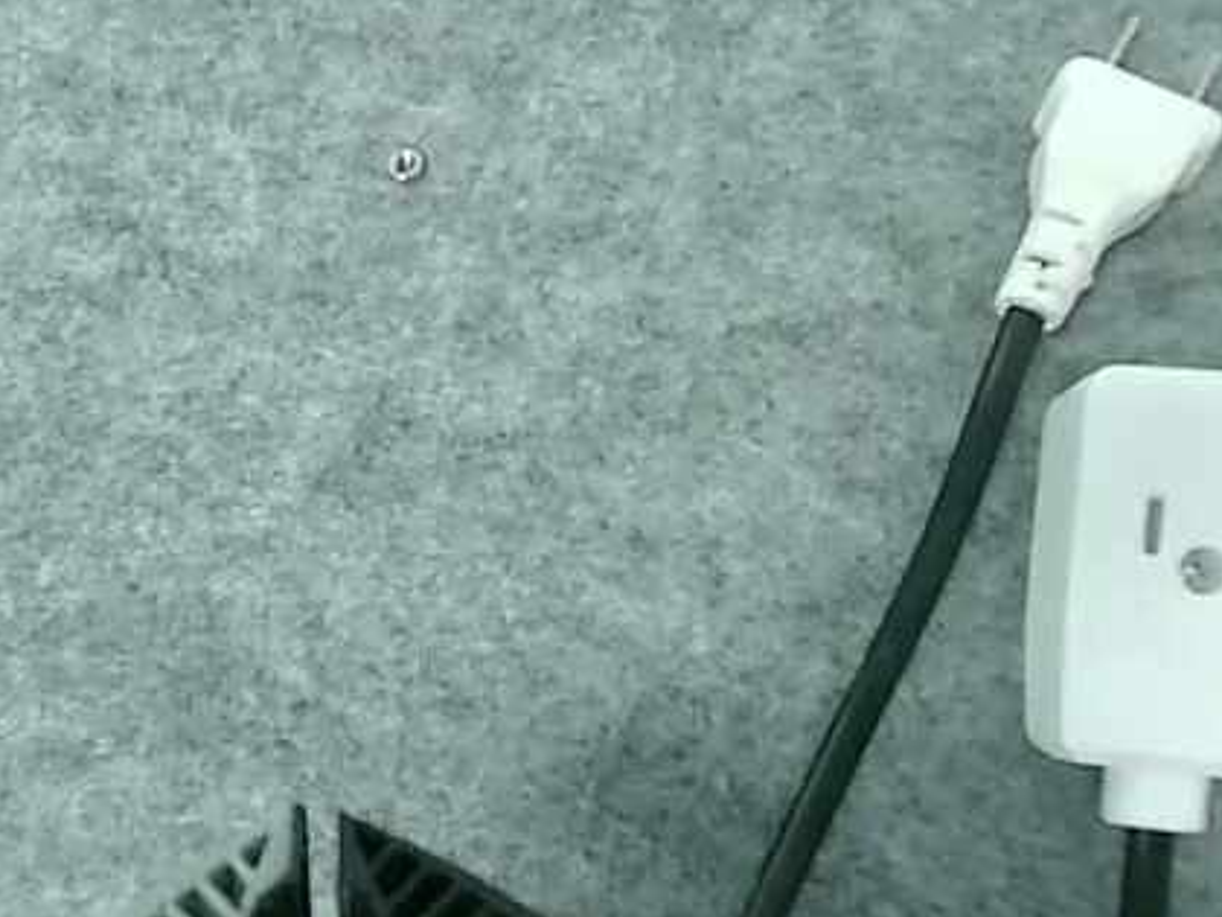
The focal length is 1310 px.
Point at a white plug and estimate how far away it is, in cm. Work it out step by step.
Pixel: (1188, 493)
Edge pixels: (1156, 827), (1198, 369)
Apparent size = sqrt((1198 - 1156)^2 + (827 - 369)^2) = 460 px
Physical size: about 5.6 cm
Depth = focal length * physical size / apparent size = 1310 * 5.6 / 460 = 15.9 cm
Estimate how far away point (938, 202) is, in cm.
19.4
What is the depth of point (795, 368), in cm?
19.1
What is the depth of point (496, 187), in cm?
20.2
